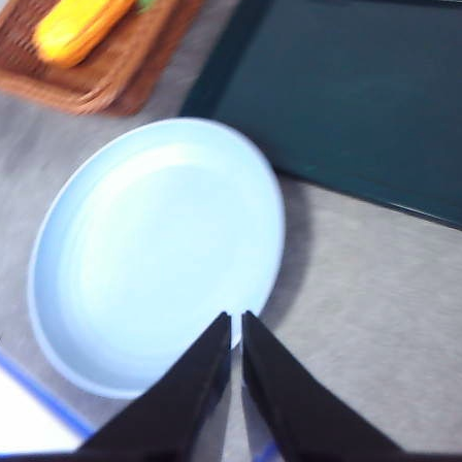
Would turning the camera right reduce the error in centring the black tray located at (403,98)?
Yes.
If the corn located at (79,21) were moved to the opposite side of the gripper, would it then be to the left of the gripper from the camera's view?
No.
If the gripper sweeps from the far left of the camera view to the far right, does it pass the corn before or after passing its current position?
Before.
